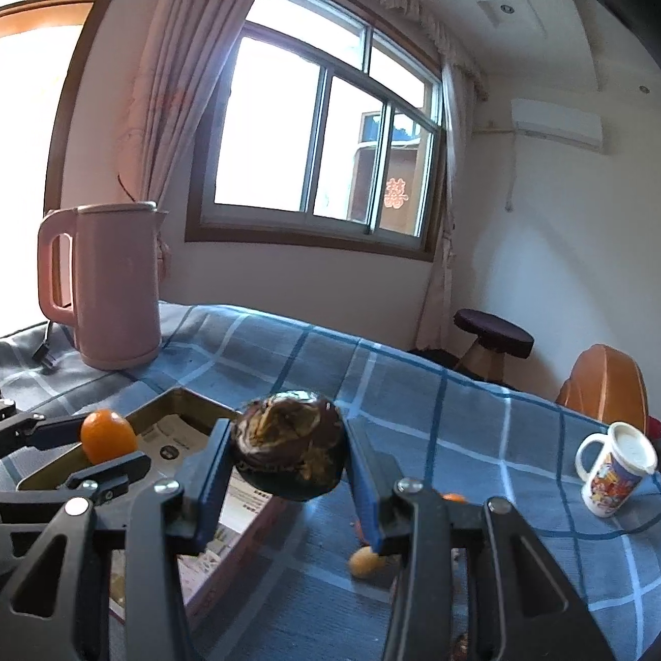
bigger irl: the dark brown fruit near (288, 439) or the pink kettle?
the pink kettle
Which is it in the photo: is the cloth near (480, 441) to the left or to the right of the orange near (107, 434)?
right
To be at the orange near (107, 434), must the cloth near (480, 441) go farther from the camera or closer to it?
closer
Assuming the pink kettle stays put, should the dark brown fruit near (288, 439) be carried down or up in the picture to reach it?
up
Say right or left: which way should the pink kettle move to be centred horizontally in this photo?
right
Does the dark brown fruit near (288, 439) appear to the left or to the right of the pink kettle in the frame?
right
